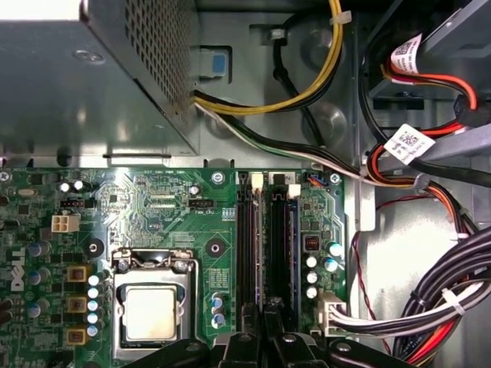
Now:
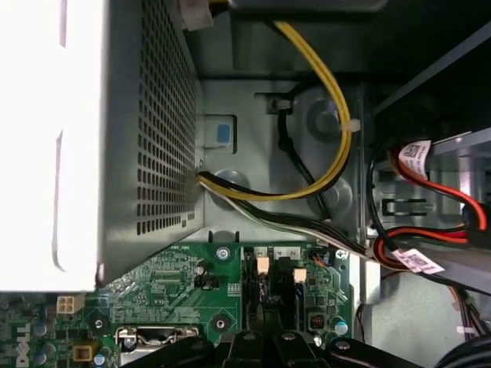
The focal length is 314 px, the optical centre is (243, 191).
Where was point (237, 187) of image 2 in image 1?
[232, 104]
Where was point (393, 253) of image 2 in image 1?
[386, 147]
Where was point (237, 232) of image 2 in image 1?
[232, 160]
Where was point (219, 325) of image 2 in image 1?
[214, 250]
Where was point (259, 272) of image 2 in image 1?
[254, 189]
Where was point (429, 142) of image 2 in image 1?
[420, 36]
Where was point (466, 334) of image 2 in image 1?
[459, 239]
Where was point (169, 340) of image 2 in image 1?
[164, 263]
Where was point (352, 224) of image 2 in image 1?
[347, 153]
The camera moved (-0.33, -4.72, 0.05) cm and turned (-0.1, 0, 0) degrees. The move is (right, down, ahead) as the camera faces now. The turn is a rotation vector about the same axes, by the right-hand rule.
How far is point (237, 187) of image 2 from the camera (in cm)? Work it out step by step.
Same point in image 1: (232, 104)
Lens distortion: small
Corrected for the turn = (232, 104) rotated by (0.1, 0, 0) degrees = (232, 103)
Disparity in y = 103 - 187 = -84 px
Pixels from centre = 103 - 191 = -88 px
Depth = (focal length * move down - pixels from centre * move ahead) / disparity = (314 * (-4.72) - (-88) * 0.05) / (-84) = (-1482.08 - (-4.4)) / (-84) = -1477.68 / (-84) = 17.6 cm
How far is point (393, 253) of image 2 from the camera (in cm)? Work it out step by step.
Same point in image 1: (386, 147)
Lens distortion: small
Corrected for the turn = (386, 147) rotated by (0.1, 0, 0) degrees = (386, 146)
Disparity in y = 146 - 253 = -107 px
Pixels from centre = 146 - 191 = -45 px
Depth = (focal length * move down - pixels from centre * move ahead) / disparity = (314 * (-4.72) - (-45) * 0.05) / (-107) = (-1482.08 - (-2.25)) / (-107) = -1479.83 / (-107) = 13.8 cm
